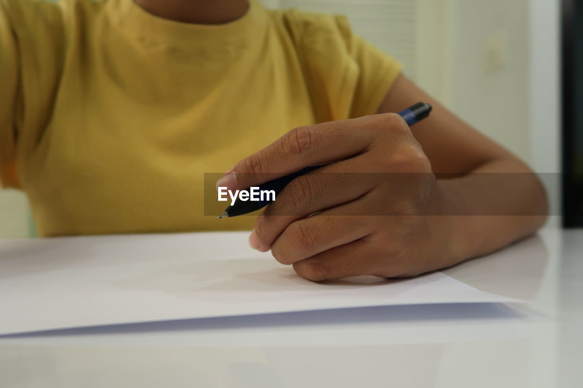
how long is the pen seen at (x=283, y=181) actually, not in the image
135 mm
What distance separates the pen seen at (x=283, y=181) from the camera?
312 mm
